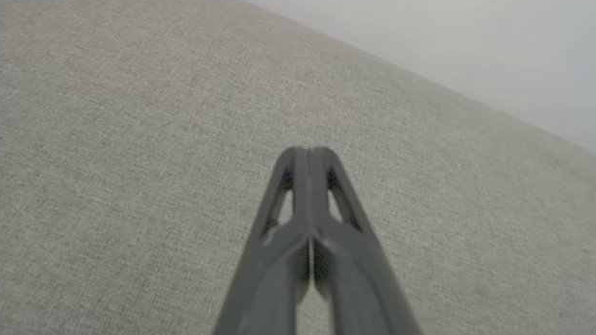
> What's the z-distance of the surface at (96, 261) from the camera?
~21.3 cm
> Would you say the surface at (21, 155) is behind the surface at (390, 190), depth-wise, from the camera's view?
no
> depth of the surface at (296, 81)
~36.6 cm
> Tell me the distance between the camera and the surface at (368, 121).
~35.5 cm
